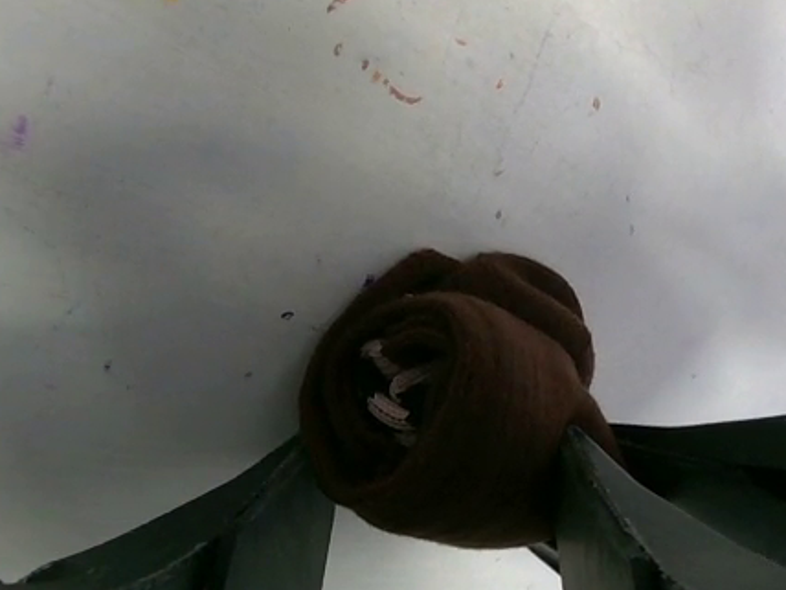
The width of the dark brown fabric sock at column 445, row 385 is 5.9 cm.
